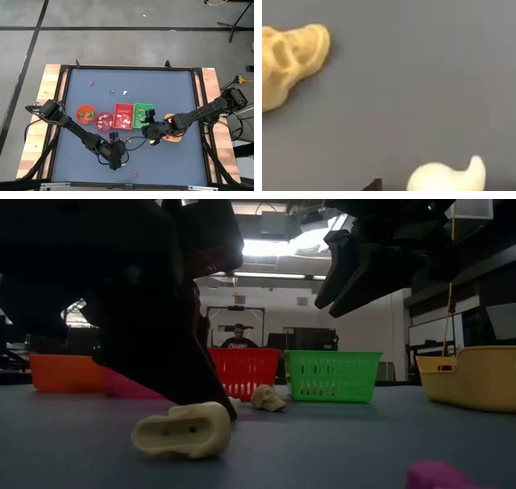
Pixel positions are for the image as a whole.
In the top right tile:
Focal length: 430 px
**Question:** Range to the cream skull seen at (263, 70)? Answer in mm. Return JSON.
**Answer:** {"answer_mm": 111}

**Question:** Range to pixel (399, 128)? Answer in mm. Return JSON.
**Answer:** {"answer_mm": 123}

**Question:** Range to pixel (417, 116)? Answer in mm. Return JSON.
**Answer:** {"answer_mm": 124}

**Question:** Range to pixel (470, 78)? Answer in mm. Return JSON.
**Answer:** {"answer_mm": 128}

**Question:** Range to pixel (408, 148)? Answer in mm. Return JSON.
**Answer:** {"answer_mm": 121}

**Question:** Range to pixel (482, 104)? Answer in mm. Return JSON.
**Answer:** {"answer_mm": 124}

